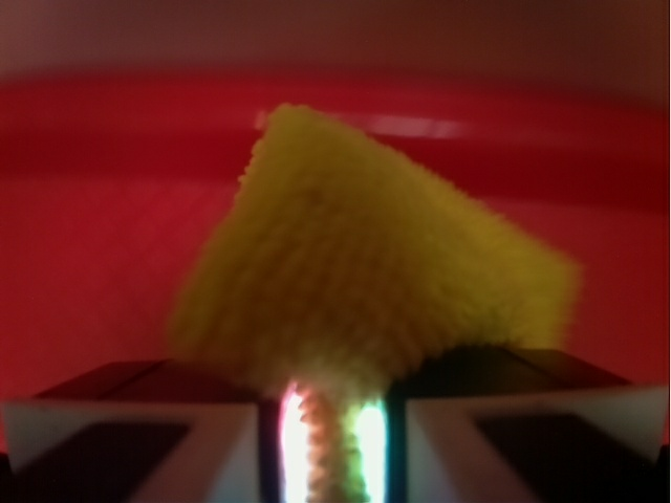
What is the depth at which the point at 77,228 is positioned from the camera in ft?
0.313

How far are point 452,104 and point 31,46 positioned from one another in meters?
0.125

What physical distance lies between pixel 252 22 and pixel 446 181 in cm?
6.8

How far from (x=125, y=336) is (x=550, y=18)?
14.9cm

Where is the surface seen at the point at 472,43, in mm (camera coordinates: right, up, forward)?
(41, 58, 89)

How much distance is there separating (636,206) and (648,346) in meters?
0.039

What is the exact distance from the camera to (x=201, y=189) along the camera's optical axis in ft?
0.305

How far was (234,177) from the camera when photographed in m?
0.093

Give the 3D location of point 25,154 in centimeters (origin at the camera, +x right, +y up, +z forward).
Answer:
(-8.7, 3.0, 9.5)

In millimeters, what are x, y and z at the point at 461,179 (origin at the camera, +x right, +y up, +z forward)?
(38, 20, 90)

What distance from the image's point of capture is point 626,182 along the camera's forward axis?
0.286ft

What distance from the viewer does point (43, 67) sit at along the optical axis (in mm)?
94

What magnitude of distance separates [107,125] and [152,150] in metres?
0.016

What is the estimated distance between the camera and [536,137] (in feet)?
0.289

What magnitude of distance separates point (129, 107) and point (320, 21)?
0.058 meters

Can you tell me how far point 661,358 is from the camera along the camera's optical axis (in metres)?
0.087

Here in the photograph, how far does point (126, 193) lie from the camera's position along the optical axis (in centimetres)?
9.4

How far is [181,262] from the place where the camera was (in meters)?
0.093
